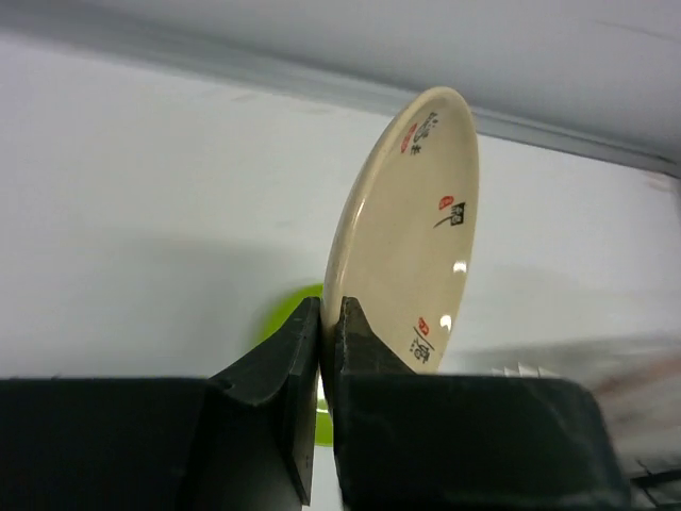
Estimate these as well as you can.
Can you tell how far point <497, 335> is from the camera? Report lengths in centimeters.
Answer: 46.9 cm
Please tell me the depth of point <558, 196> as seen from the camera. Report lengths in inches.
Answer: 21.9 in
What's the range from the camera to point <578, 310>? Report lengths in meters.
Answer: 0.518 m
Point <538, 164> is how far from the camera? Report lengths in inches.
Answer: 22.1 in
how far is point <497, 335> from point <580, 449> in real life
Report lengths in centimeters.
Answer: 47.1 cm
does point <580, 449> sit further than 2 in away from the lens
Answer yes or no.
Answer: no
